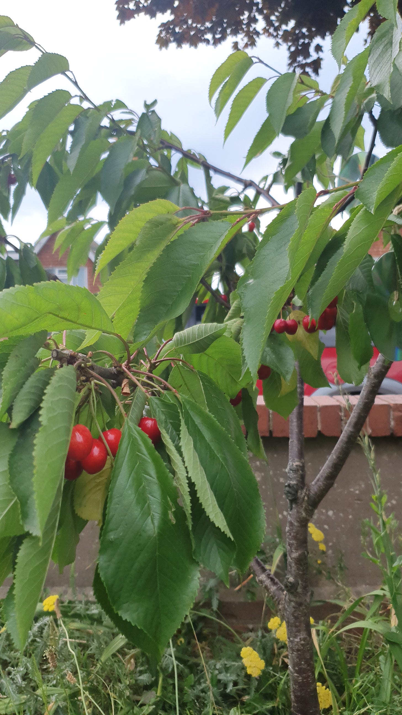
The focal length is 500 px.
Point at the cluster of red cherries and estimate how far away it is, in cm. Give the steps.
Position in the image: (97, 448)
Edges: (64, 465), (157, 422)
Size in pixels = sqrt((157 - 64)^2 + (465 - 422)^2) = 102 px
Real size ≈ 8.0 cm
Depth = focal length * real size / size in pixels = 500 * 8.0 / 102 = 39.2 cm
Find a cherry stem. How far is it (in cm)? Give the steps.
Position in the image: (96, 422)
Edges: (91, 382), (112, 465)
Size in pixels = sqrt((112 - 91)^2 + (465 - 382)^2) = 86 px
Real size ≈ 6.8 cm
Depth = focal length * real size / size in pixels = 500 * 6.8 / 86 = 39.5 cm
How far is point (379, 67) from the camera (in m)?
0.42
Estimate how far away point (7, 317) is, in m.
0.38
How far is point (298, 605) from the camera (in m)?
0.56
